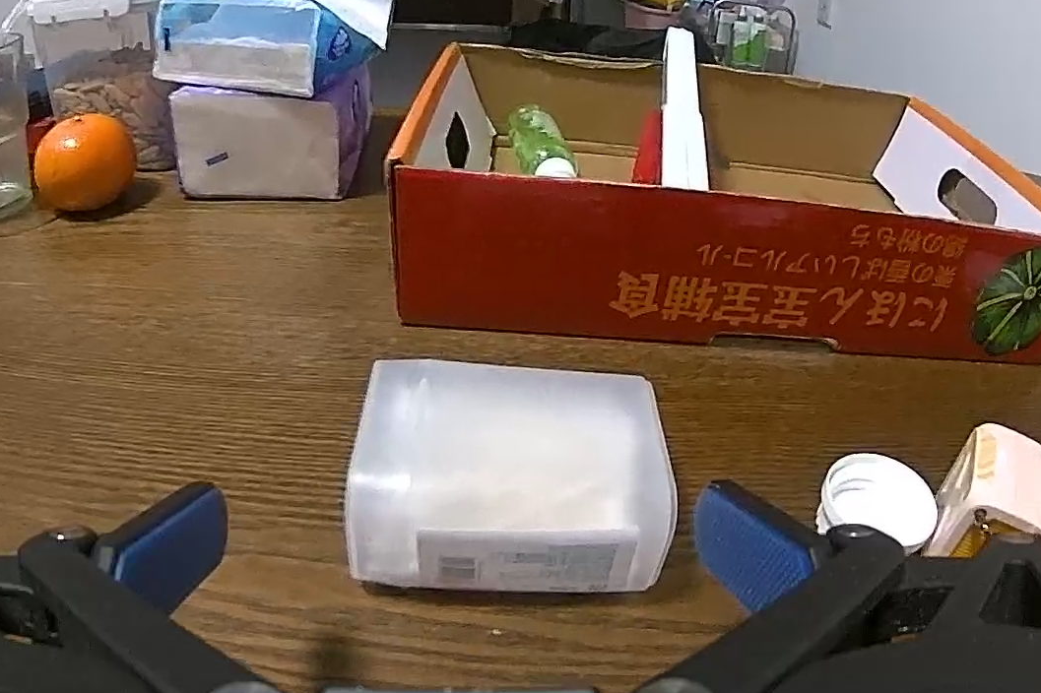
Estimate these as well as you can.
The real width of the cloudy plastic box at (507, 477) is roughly 8.2 cm.
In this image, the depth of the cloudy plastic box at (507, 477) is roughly 17.6 cm.
